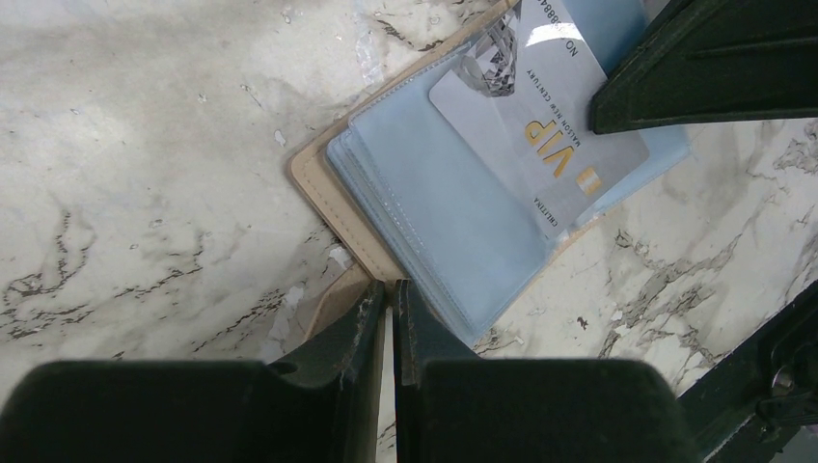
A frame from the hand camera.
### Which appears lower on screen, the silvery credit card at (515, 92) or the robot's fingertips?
the robot's fingertips

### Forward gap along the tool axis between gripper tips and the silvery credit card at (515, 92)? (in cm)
5.6 centimetres

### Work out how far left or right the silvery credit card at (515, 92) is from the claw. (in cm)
4.5 centimetres to the right

